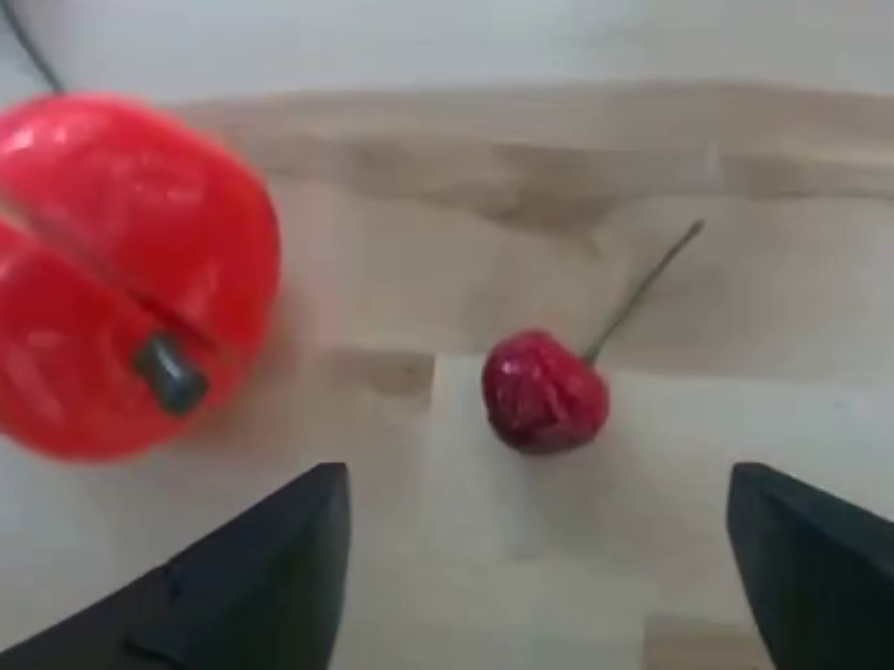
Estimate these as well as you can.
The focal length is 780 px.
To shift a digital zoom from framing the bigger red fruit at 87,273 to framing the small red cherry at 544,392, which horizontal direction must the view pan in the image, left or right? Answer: Right
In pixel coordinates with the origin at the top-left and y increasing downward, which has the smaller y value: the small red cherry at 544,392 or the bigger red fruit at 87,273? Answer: The bigger red fruit
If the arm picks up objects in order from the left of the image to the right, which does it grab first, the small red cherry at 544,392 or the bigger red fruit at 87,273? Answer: The bigger red fruit
